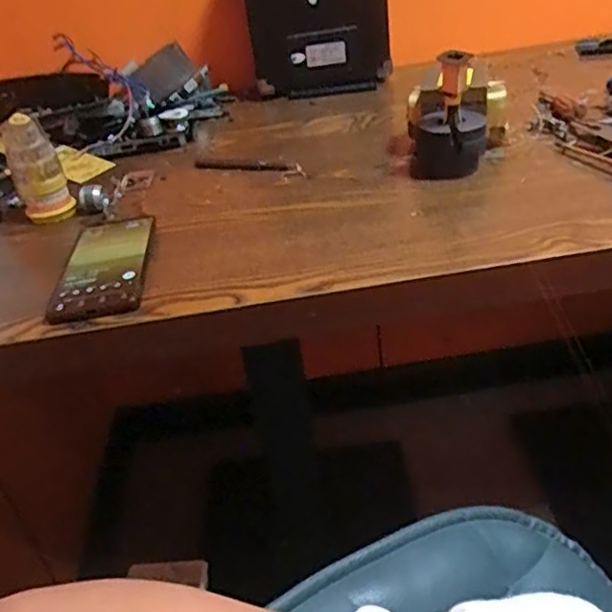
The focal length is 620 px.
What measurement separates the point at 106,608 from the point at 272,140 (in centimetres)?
55.7

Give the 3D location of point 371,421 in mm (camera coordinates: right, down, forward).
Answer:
(148, 260, 1399)

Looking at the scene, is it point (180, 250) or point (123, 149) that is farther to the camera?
point (123, 149)

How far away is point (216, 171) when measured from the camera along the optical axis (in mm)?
689

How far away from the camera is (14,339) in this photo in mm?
492

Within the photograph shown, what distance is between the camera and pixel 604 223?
1.661 feet

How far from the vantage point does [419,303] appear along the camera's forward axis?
1.34m

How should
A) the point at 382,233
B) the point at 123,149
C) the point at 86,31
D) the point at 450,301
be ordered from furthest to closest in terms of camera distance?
the point at 450,301
the point at 86,31
the point at 123,149
the point at 382,233

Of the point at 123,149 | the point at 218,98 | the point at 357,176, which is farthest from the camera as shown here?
the point at 218,98

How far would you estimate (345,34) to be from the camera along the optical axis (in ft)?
2.82

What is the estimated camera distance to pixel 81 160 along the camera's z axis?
0.76m

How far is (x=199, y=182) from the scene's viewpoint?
2.184 ft

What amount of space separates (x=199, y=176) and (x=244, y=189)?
0.07 meters

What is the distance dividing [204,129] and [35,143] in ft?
0.86

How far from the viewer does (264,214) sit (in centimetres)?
59.6

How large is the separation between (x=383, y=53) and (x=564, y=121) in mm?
317

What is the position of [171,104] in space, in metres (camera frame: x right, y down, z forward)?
(-0.182, -0.273, 0.843)

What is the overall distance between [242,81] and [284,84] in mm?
71

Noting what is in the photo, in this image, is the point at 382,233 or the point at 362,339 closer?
the point at 382,233

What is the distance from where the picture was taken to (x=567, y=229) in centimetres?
50.2

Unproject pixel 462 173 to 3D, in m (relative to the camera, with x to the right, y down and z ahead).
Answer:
(0.154, -0.131, 0.612)

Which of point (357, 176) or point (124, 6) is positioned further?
point (124, 6)

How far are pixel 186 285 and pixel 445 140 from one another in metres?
0.28
